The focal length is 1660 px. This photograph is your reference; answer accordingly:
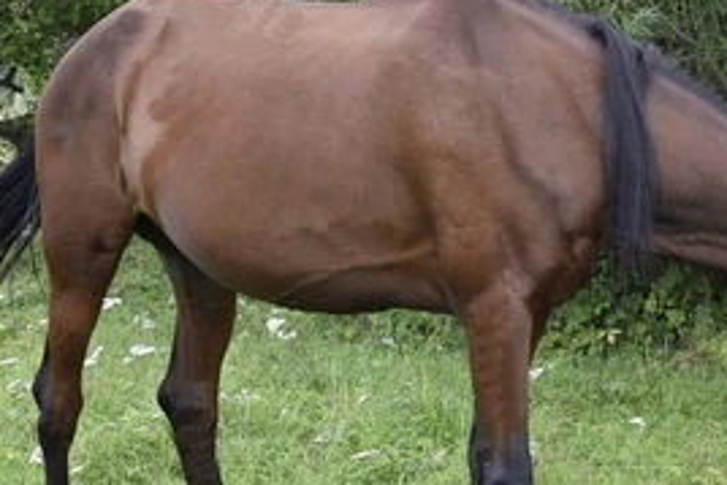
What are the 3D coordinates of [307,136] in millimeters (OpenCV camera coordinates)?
(-174, -335, 5341)

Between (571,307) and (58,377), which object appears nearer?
(58,377)

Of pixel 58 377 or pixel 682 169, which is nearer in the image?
pixel 682 169

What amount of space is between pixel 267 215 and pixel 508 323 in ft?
3.08

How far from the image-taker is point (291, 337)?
9.39m

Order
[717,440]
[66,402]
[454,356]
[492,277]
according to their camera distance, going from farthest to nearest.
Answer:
1. [454,356]
2. [717,440]
3. [66,402]
4. [492,277]

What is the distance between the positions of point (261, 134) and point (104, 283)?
39.5 inches

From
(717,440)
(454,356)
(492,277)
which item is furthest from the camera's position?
(454,356)

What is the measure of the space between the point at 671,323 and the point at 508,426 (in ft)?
14.2

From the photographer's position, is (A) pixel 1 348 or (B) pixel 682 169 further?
(A) pixel 1 348

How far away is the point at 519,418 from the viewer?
16.3ft

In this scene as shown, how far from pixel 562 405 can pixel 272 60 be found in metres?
3.31

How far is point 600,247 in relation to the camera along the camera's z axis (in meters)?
5.11

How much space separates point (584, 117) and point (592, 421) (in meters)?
3.29

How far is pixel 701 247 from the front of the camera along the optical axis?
16.7 ft

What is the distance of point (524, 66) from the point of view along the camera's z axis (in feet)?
16.6

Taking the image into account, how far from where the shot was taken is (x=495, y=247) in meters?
4.94

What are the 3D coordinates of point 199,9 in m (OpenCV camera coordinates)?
(-0.57, -0.81, 5.91)

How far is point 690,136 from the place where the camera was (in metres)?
5.03

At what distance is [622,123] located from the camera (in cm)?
492

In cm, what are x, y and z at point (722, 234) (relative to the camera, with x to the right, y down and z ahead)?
(110, -3, 505)

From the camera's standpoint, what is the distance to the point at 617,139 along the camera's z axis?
4915 millimetres

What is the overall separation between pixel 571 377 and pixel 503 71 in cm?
382
